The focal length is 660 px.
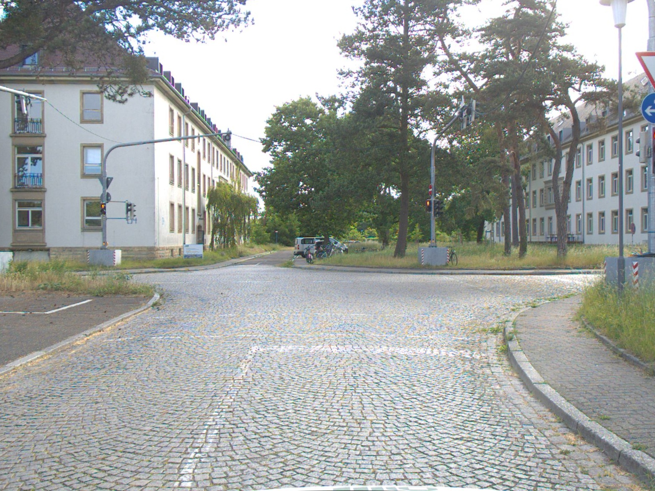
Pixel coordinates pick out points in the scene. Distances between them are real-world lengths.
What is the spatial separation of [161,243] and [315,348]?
39.4m

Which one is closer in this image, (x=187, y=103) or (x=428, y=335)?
(x=428, y=335)

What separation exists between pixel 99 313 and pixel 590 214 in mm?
64687

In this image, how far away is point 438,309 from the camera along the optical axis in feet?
48.5

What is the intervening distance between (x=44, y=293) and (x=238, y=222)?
47.1 metres

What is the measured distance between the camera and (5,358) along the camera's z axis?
29.8 feet

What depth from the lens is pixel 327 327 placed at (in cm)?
1140

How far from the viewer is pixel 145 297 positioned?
1723 cm

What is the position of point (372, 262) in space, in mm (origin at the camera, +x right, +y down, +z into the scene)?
(2514, 925, 36963)

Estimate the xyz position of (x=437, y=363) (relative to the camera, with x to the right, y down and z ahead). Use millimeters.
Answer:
(1414, 1442, 8463)

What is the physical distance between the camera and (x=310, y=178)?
5575 cm

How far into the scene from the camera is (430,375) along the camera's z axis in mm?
7640

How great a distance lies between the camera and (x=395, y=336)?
10.7m

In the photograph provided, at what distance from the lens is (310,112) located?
54553 millimetres

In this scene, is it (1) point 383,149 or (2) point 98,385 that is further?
(1) point 383,149

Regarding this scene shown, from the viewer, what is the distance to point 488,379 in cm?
759

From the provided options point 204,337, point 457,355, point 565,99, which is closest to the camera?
point 457,355

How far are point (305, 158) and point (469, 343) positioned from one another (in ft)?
145

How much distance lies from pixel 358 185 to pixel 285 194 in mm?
16687

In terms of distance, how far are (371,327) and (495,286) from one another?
12.0 m

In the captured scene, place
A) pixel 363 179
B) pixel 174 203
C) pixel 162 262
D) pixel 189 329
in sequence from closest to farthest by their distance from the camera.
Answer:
pixel 189 329 → pixel 363 179 → pixel 162 262 → pixel 174 203

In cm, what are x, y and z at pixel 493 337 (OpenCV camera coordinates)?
(275, 146, 1091)

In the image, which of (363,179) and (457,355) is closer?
(457,355)
